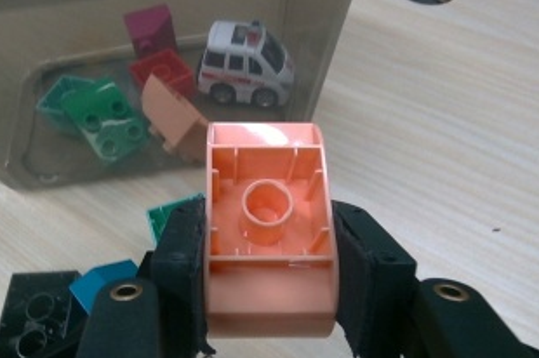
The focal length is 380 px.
Prompt: If the camera focused exactly on the small white toy car seen at (247, 65), would the orange block seen at (270, 238) be blurred because it lies in front of the focus or behind the focus?
Response: In front of the focus

Prompt: If the small white toy car seen at (247, 65) were picked up and set down right beside the orange block seen at (270, 238), would it have moved mostly away from the camera or toward the camera?
Response: Toward the camera

